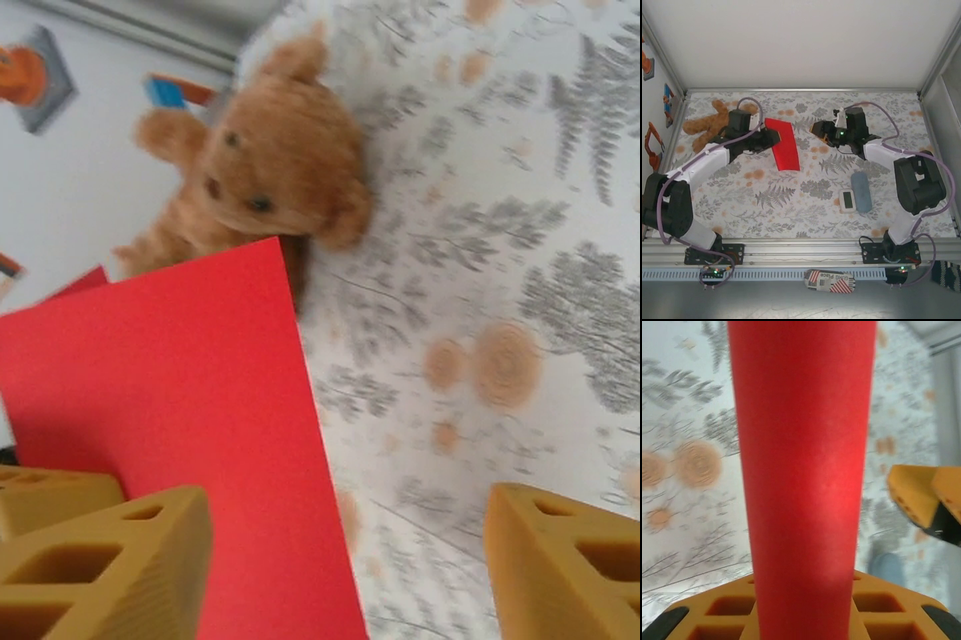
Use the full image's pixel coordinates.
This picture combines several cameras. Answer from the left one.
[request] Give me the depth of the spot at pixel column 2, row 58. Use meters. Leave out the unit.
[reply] 0.619
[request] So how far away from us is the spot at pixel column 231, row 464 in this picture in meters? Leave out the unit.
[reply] 0.179
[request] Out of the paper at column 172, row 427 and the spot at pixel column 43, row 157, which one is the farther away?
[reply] spot at pixel column 43, row 157
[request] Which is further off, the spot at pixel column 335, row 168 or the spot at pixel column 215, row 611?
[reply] spot at pixel column 335, row 168
